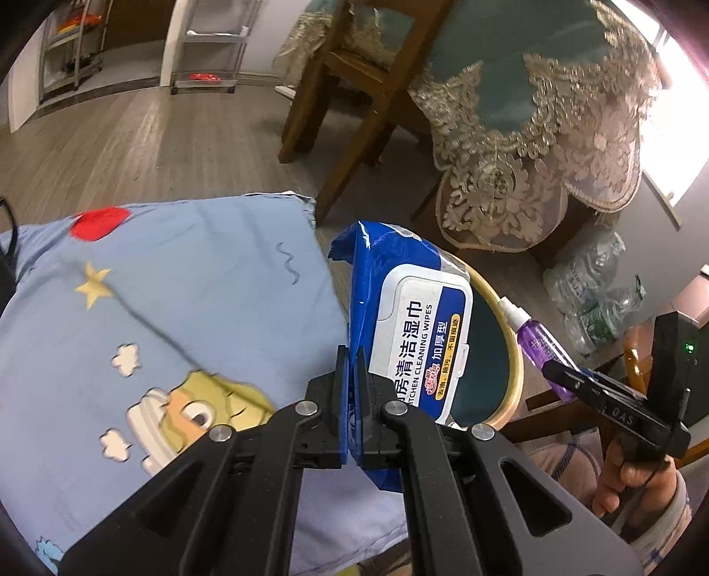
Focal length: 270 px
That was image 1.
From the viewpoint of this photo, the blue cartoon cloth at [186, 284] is 0.240 metres away.
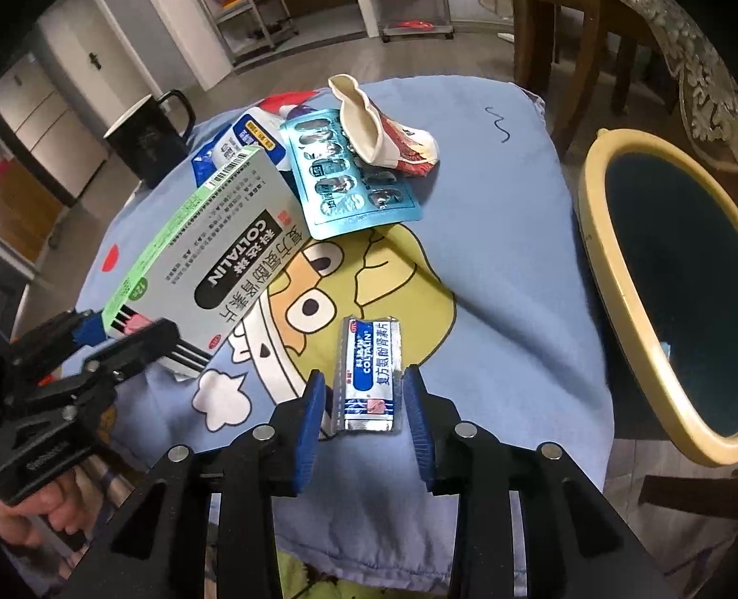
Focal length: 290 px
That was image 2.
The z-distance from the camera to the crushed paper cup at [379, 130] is 0.131 metres.
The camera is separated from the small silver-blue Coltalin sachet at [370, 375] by 0.129 metres.
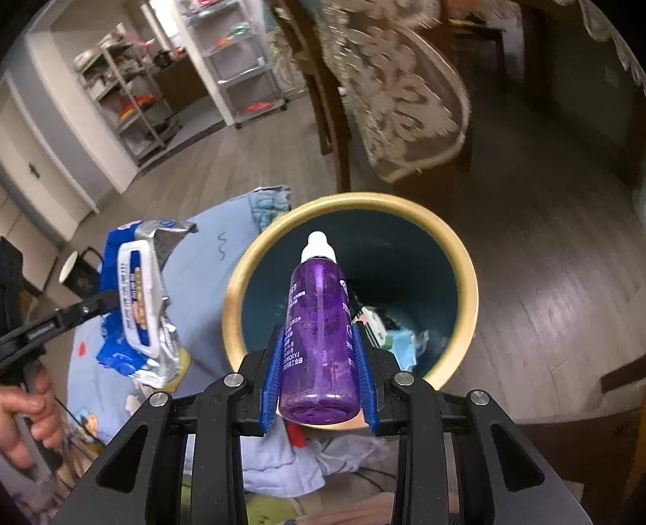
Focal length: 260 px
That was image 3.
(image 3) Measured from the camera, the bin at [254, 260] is 0.301 metres away.
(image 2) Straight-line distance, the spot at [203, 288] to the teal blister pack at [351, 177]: 0.105 metres.
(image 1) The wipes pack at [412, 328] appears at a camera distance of 0.133 metres.
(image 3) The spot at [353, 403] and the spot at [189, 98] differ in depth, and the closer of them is the spot at [353, 403].
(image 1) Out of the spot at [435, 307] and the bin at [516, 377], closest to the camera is the spot at [435, 307].
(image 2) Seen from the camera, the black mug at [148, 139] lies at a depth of 0.235 metres.
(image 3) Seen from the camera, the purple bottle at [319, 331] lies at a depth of 0.099 metres.
